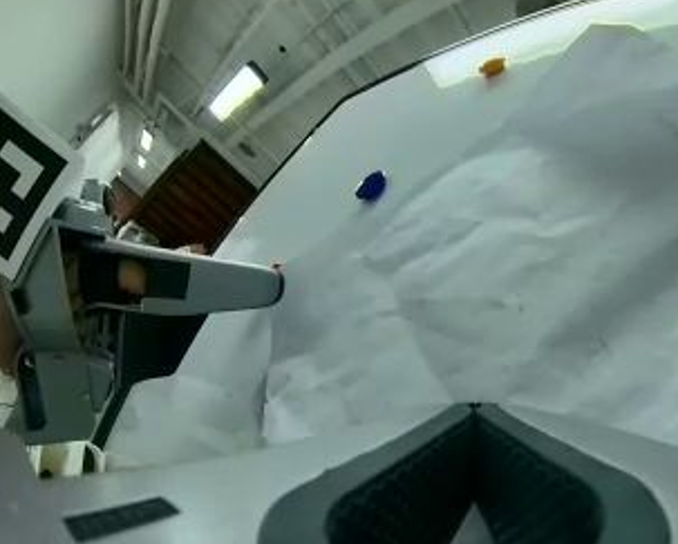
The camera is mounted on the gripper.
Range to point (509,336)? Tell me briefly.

Approximately 11.4 centimeters.

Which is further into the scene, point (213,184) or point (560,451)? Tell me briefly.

Point (213,184), it's more distant.

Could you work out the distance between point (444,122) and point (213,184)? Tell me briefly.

It's about 470.6 centimeters.

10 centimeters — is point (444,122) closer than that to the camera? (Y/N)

N

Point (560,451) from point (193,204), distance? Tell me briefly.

approx 502.6 centimeters

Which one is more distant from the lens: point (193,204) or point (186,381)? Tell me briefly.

Point (193,204) is the farther one.

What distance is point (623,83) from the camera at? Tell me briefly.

Looks like 12.7 centimeters.

